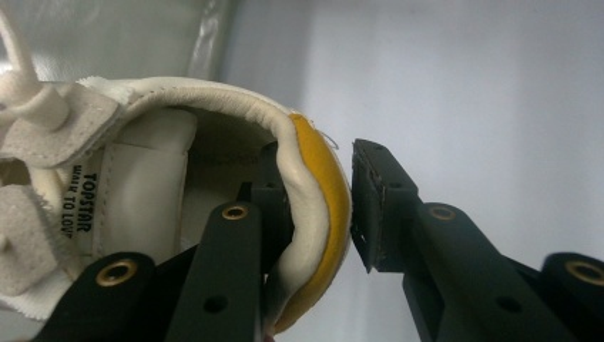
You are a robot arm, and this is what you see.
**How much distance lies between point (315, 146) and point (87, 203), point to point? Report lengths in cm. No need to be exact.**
Roughly 6 centimetres.

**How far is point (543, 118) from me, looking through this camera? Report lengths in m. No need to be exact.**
0.16 metres, roughly.

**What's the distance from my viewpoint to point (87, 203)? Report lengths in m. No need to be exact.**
It's about 0.08 metres away.

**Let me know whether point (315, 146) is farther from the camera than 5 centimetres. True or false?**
True

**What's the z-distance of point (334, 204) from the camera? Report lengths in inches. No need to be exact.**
The camera is 3 inches from point (334, 204).

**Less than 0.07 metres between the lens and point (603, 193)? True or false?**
False

